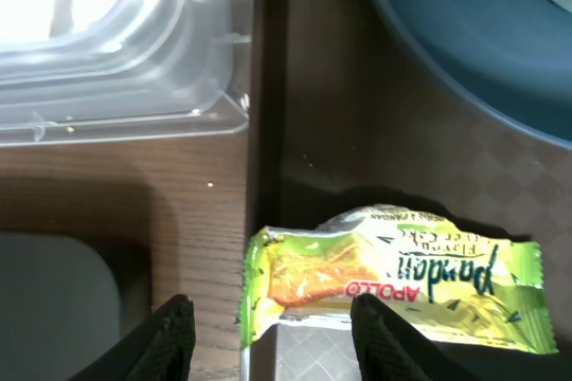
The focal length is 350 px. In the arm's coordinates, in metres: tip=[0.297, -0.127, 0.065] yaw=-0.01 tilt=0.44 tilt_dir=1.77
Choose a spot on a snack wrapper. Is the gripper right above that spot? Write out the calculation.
Snack wrapper: at (456, 279)
Where the gripper would land: (278, 266)
Offset right in the image ≈ 0.077 m
Offset up in the image ≈ -0.006 m
Image right, in the arm's axes = (cos(yaw), sin(yaw)) = (cos(-0.01), sin(-0.01)) = (1.000, -0.010)
Image up, in the arm's axes = (-sin(yaw), cos(yaw)) = (0.010, 1.000)
Move = offset right × image right + offset up × image up = 0.077 × (1.000, -0.010) + (-0.006) × (0.010, 1.000) = (0.077, -0.007) m
Target = tip + move = (0.297, -0.127) + (0.077, -0.007) = (0.374, -0.134) m
Distance to move = √(0.077² + (-0.007)²) = 0.077 m
Lined up (within 0.02 m)? 0.077 ≥ 0.02, so no
